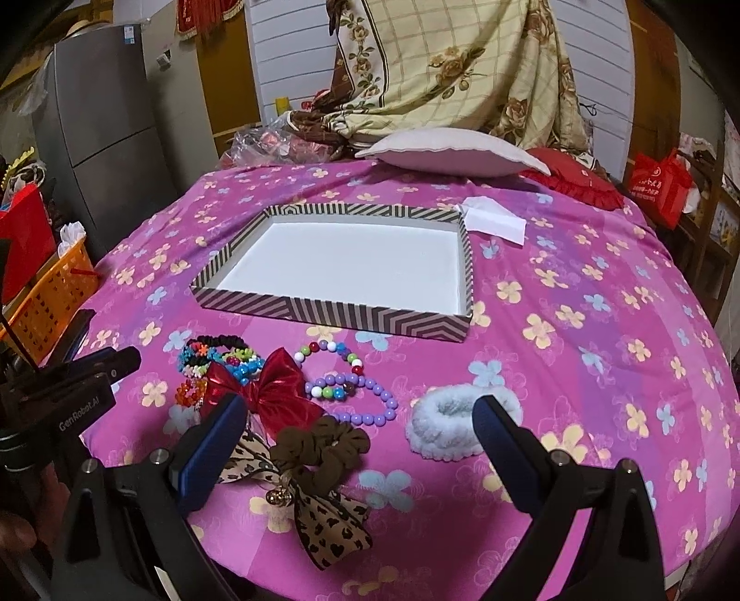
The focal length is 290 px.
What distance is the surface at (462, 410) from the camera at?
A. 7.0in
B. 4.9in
A
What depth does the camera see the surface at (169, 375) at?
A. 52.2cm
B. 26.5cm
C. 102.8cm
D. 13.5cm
B
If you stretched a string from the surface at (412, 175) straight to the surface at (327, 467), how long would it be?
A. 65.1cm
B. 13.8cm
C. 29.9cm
A
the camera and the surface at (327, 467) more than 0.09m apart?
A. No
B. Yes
B
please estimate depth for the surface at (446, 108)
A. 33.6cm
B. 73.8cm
B
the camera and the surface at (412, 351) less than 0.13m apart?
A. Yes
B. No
B
